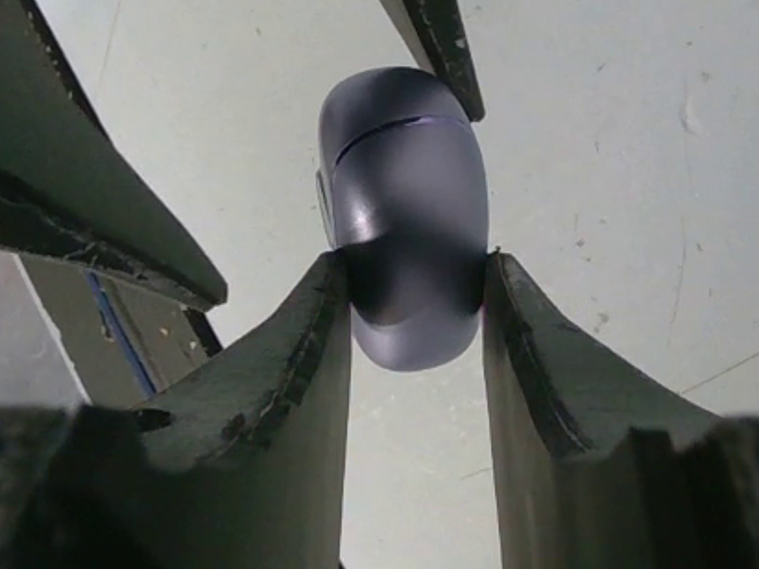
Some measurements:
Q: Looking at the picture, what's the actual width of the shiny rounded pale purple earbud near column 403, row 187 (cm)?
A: 2.8 cm
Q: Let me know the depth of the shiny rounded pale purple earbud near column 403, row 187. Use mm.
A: 130 mm
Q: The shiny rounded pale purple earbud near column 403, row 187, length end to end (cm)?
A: 5.6 cm
